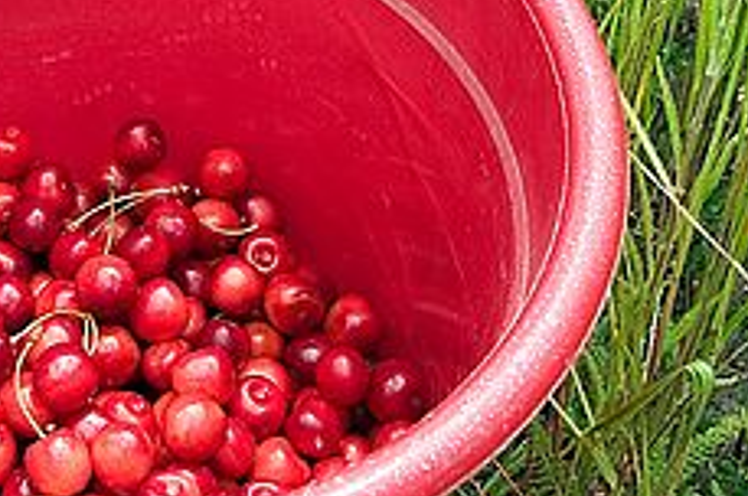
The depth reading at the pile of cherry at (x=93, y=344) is 85.0 cm.
